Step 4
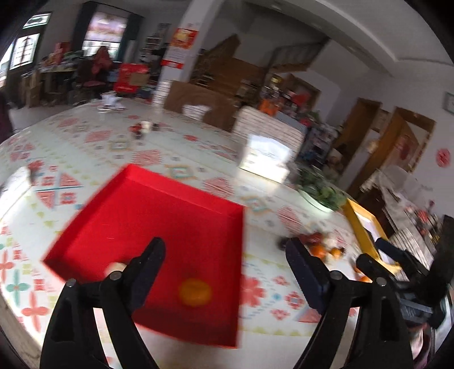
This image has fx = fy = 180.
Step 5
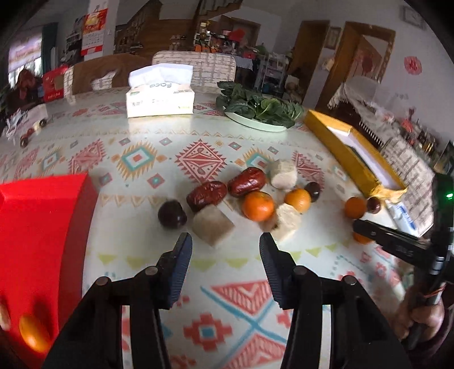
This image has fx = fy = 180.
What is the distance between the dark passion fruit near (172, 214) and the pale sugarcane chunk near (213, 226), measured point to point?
1.5 inches

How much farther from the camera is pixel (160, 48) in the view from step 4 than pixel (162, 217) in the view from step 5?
69.8 inches

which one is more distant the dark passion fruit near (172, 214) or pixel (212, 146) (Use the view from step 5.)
pixel (212, 146)

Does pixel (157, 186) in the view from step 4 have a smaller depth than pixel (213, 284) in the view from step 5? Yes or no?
no

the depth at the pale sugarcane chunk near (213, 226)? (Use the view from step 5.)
5.6 inches

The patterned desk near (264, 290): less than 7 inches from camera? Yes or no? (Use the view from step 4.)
no

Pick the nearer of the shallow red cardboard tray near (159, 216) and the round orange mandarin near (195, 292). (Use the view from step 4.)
the round orange mandarin

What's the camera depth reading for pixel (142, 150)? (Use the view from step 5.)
9.2 inches

